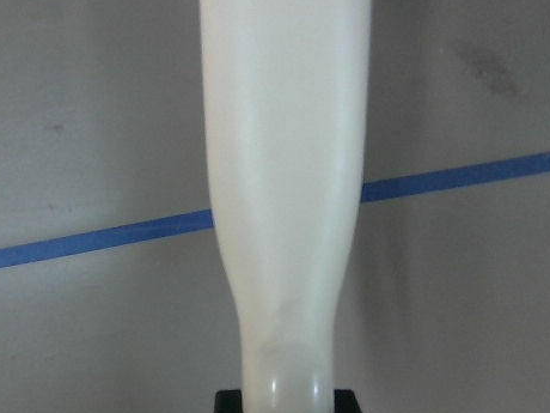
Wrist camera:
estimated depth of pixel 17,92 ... 10.4 inches
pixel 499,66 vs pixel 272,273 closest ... pixel 272,273
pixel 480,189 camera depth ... 11.2 inches
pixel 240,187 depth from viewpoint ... 5.3 inches
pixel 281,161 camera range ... 5.2 inches
